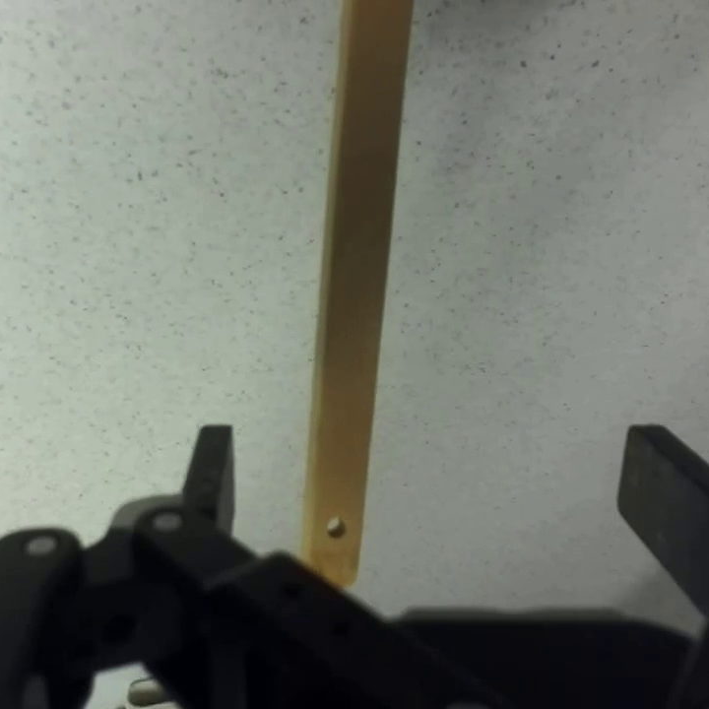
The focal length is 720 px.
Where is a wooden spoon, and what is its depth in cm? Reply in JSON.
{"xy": [352, 324], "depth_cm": 15.7}
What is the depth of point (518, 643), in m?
0.09
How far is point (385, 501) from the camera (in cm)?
43.6
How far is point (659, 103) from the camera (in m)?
0.29
